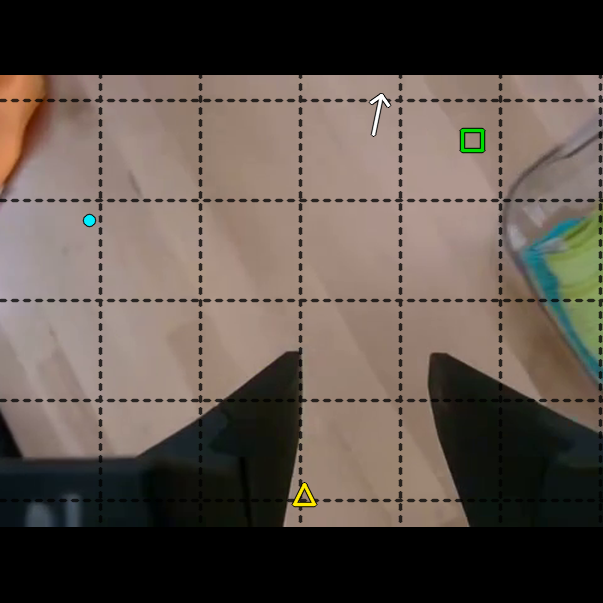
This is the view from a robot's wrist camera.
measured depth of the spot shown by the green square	27.9 cm
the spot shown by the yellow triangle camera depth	31.7 cm
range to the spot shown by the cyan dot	37.3 cm
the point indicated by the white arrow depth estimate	29.8 cm
